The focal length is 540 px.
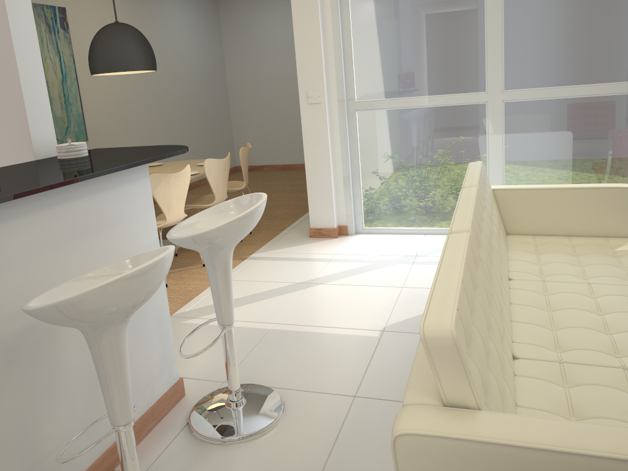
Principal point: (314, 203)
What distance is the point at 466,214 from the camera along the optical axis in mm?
2085

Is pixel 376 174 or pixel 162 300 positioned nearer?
pixel 162 300

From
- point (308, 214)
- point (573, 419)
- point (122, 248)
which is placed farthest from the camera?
point (308, 214)

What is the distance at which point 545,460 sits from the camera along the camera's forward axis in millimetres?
1053

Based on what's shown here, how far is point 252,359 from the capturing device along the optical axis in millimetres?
3020

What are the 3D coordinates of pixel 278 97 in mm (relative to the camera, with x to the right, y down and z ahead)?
(-619, -1855, 9536)

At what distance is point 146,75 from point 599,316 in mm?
6735

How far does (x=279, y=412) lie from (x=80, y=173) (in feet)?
4.43

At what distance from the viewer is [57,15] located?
5998mm

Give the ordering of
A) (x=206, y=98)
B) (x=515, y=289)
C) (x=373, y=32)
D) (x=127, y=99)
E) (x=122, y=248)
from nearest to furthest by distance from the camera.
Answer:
(x=122, y=248)
(x=515, y=289)
(x=373, y=32)
(x=127, y=99)
(x=206, y=98)

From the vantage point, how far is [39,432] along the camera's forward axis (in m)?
1.87

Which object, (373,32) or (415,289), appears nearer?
(415,289)

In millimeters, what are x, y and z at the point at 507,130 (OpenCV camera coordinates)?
(1668, -630, 4680)

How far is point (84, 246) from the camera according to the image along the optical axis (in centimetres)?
208

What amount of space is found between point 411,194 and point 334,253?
3.13 feet

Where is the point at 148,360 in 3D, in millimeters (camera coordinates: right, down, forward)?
(-746, 708, 2451)

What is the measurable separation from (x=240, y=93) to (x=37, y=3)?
432 cm

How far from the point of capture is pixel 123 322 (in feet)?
5.37

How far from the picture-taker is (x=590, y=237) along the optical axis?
3.22 m

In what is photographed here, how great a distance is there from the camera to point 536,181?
470 cm

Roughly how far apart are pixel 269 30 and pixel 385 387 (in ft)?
25.5

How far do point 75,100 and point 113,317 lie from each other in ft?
17.7

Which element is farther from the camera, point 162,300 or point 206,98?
point 206,98
